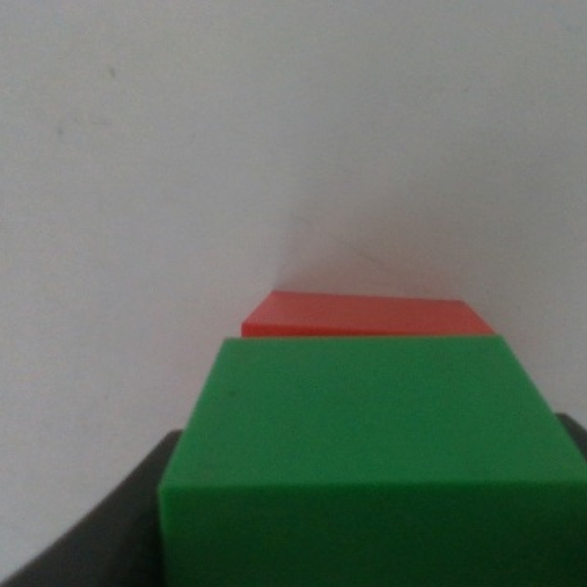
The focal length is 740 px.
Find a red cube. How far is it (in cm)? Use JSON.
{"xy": [369, 315], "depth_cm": 17.2}
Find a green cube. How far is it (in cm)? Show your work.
Pixel: (379, 457)
Edge pixels: (172, 461), (582, 461)
Span in the image = 582 - 172 = 410 px
Actual span ≈ 5.2 cm
Depth = focal length * actual span / span in the image = 740 * 5.2 / 410 = 9.4 cm
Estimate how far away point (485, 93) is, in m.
0.18
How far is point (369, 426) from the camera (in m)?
0.10
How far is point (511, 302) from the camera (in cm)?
18.8
